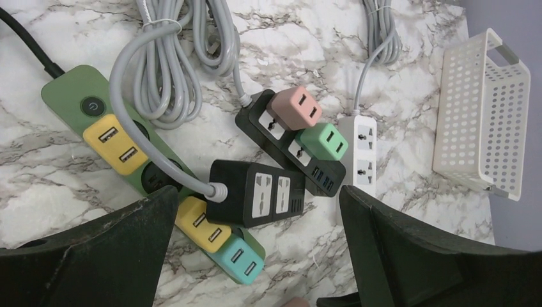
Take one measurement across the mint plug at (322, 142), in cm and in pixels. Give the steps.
Real size ≈ 4.3 cm
Opposite edges: (309, 155), (336, 129)
Size in the image = √((336 - 309)² + (155 - 129)²) = 37 px
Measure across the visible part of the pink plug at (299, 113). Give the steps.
Real size ≈ 4.9 cm
Opposite edges: (279, 92), (311, 126)
Size in the image = √((311 - 279)² + (126 - 92)²) = 47 px
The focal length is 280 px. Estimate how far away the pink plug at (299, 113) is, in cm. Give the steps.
Depth = focal length × real size / size in the image = 280 × 4.9 / 47 = 29.2 cm
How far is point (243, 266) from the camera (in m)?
0.234
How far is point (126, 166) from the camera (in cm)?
19.1
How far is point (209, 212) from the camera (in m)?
0.202
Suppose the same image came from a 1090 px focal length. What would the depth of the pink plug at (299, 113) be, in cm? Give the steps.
Depth = focal length × real size / size in the image = 1090 × 4.9 / 47 = 113.6 cm
